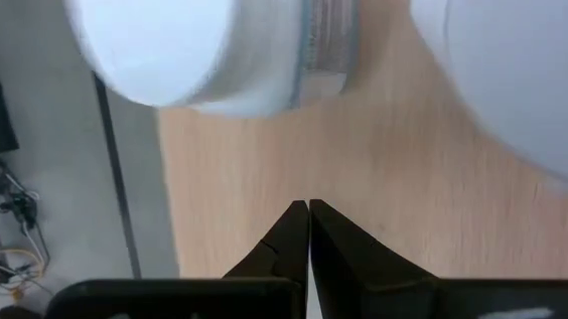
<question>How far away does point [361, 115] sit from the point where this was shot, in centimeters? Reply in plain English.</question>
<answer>The depth of point [361, 115] is 12.5 centimeters.</answer>
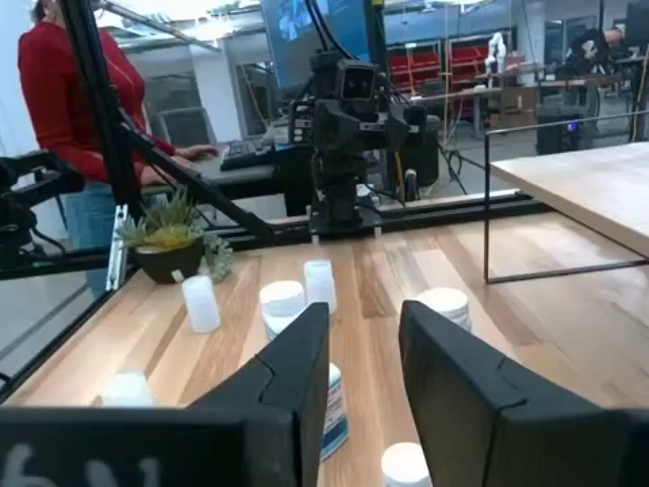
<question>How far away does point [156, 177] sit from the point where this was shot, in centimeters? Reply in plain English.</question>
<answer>The depth of point [156, 177] is 80.1 centimeters.</answer>
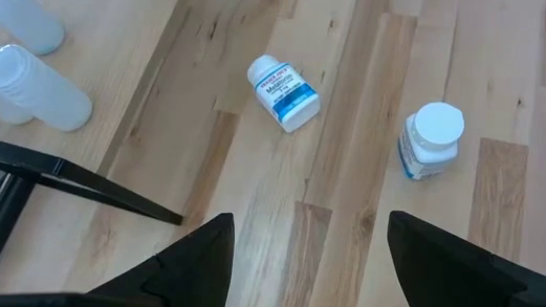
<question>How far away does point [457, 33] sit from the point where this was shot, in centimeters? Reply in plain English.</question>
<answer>The depth of point [457, 33] is 40.4 centimeters.</answer>
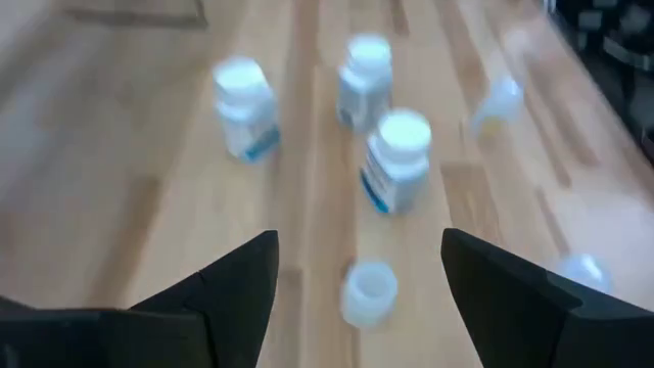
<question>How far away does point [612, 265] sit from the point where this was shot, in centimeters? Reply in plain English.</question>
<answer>The depth of point [612, 265] is 28.4 centimeters.</answer>
